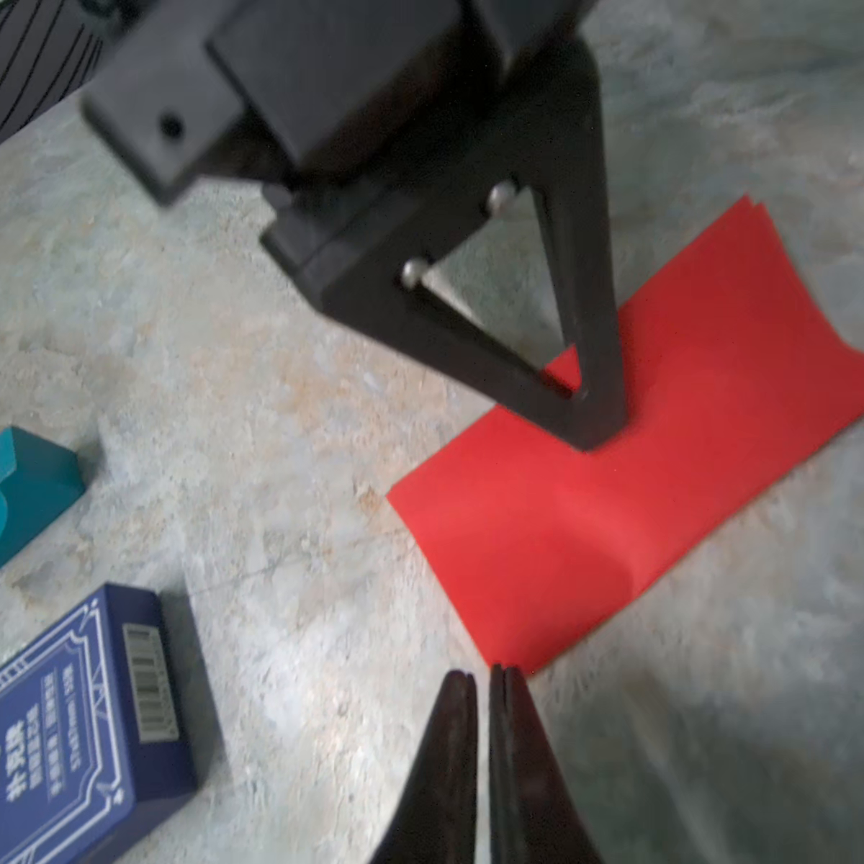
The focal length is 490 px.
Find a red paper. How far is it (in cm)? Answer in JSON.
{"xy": [549, 532], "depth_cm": 12.6}
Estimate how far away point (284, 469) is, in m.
0.164
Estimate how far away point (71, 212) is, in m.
0.294
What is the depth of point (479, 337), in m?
0.112
